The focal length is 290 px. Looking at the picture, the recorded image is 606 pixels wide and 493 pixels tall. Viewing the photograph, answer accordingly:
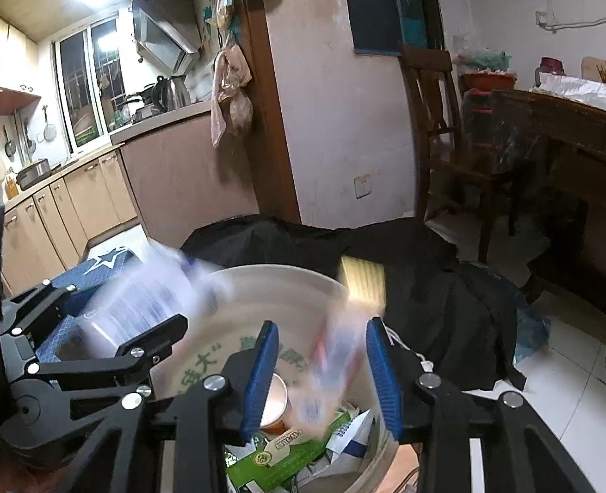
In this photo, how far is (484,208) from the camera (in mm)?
969

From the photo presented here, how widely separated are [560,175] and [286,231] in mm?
850

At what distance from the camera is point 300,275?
0.26 meters

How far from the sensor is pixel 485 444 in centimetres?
5.6

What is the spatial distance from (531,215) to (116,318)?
5.122 ft

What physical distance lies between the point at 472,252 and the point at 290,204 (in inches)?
32.28

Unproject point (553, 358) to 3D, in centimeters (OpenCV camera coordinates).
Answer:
(77.6, 34.3, 56.9)

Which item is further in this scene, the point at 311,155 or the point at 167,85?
the point at 167,85

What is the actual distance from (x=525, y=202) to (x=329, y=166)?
1.00 metres

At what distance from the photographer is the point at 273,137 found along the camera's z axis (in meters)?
0.89

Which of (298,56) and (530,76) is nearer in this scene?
(298,56)

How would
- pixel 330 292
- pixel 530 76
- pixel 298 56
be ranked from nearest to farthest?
pixel 330 292 < pixel 298 56 < pixel 530 76

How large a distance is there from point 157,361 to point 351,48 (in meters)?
1.13

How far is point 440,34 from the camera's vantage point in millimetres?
1177

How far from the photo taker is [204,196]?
1.12 m

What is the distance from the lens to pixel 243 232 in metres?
0.87

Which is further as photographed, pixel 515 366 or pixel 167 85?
pixel 167 85

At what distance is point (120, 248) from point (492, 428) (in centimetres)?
69.9

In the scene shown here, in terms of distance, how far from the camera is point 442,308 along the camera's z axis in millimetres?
661

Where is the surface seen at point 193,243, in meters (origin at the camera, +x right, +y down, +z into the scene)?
(-0.397, -0.014, 0.969)

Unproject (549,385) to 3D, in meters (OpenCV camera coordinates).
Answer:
(0.704, 0.395, 0.506)

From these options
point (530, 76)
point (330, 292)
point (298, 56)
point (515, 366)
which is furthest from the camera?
point (530, 76)

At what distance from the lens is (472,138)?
1195 millimetres
